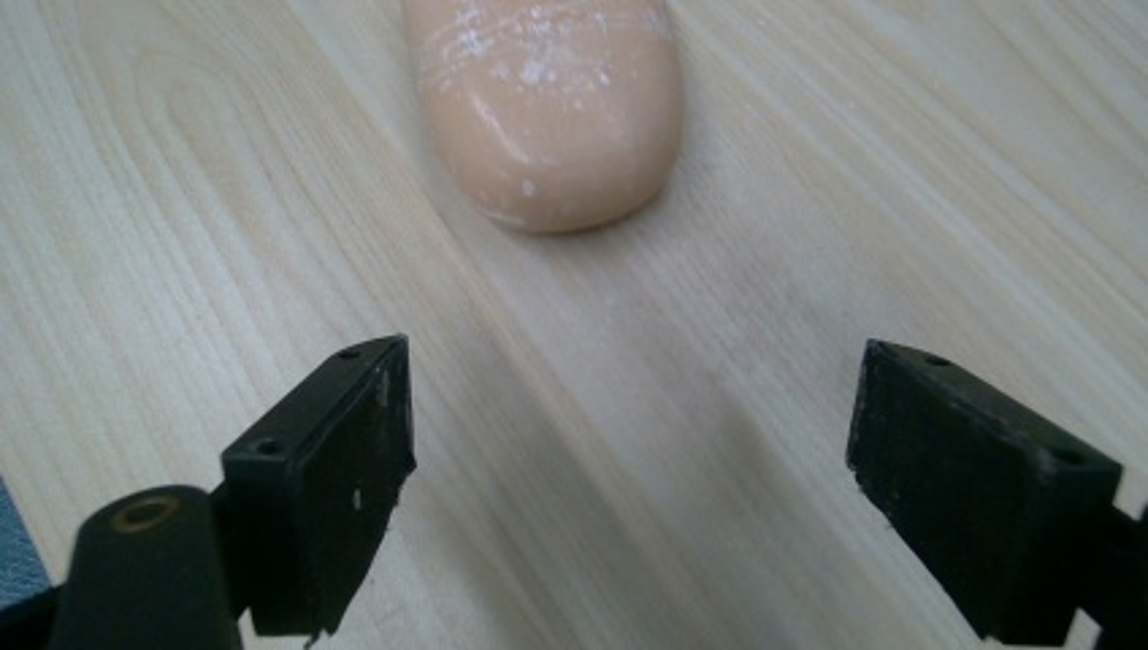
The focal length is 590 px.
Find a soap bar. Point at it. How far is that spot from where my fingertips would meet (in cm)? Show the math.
Where the fingertips would meet: pixel (619, 359), depth ~ 11.2 cm
Soap bar: pixel (548, 104), depth ~ 11.6 cm
Forward = object depth - fingertip depth = 11.6 - 11.2 = 0.4 cm
Right of the fingertips ~ -1.4 cm
Down from the fingertips ~ -5.0 cm
Straight-line distance = sqrt(forward**2 + right**2 + down**2) = sqrt(0.4**2 + (-1.4)**2 + (-5.0)**2) = 5.2 cm
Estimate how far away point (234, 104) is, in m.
0.15
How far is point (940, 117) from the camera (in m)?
0.14
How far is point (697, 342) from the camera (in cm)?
13.1
